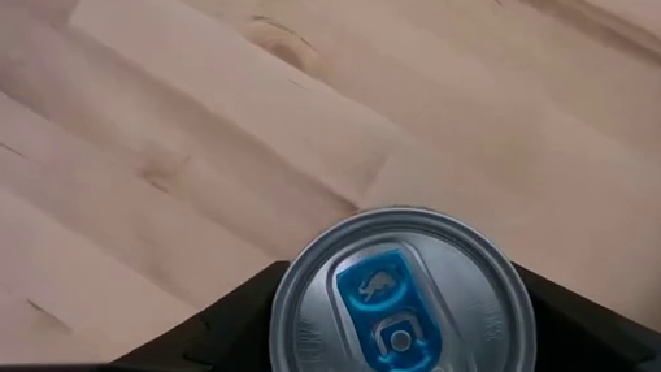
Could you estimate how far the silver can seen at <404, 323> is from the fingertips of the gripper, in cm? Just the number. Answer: 3.1
